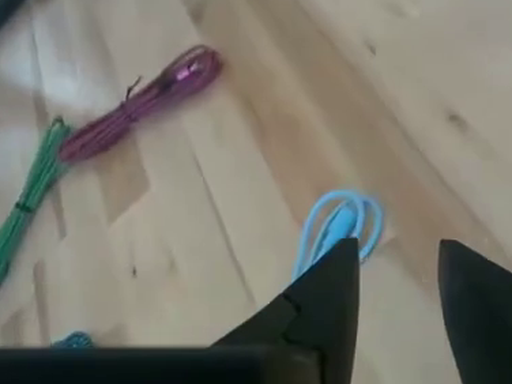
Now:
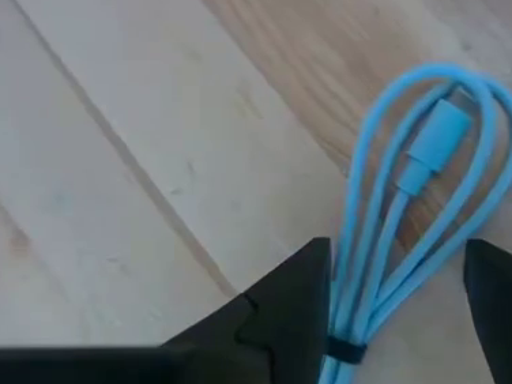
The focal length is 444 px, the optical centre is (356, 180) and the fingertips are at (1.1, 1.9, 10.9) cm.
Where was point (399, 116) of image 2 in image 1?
[326, 215]
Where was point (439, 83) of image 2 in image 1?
[344, 200]
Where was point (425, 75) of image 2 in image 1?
[338, 195]
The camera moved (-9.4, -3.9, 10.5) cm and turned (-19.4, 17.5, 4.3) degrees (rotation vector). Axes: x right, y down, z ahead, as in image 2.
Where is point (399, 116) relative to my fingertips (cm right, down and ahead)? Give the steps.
Match in image 1: (326, 215)
Lens distortion: small
Corrected for the turn = (326, 215) rotated by (19.4, -17.5, -4.3) degrees = (175, 66)
Disparity in x = 175 - 399 = -224 px
Pixels from centre = 175 - 356 = -181 px
Depth = (focal length * move right - pixels from centre * move ahead) / disparity = (444 * (-9.4) - (-181) * 10.5) / (-224) = (-4173.6 - (-1900.5)) / (-224) = -2273.1 / (-224) = 10.1 cm
Right of the camera = (x - centre x) * depth / focal length = (399 - 356) * 10.1 / 444 = 1.0 cm
Down from the camera = (y - centre y) * depth / focal length = (116 - 180) * 10.1 / 444 = -1.5 cm
Offset = (right, down, depth) - fingertips = (1.0, -1.5, 10.1) - (1.1, 1.9, 10.9) = (-0.1, -3.4, -0.8) cm
Is that point where the fingertips would close? no
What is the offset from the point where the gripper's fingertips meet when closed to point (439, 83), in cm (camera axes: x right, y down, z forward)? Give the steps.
Match in image 1: (344, 200)
Lens distortion: small
Corrected for the turn = (344, 200) rotated by (19.4, -17.5, -4.3) degrees = (193, 48)
Disparity in x = 193 - 439 = -246 px
Pixels from centre = 193 - 356 = -163 px
Depth = (focal length * move right - pixels from centre * move ahead) / disparity = (444 * (-9.4) - (-163) * 10.5) / (-246) = (-4173.6 - (-1711.5)) / (-246) = -2462.1 / (-246) = 10.0 cm
Right of the camera = (x - centre x) * depth / focal length = (439 - 356) * 10.0 / 444 = 1.9 cm
Down from the camera = (y - centre y) * depth / focal length = (83 - 180) * 10.0 / 444 = -2.2 cm
Offset = (right, down, depth) - fingertips = (1.9, -2.2, 10.0) - (1.1, 1.9, 10.9) = (0.8, -4.1, -0.9) cm
Is that point where the fingertips would close? no
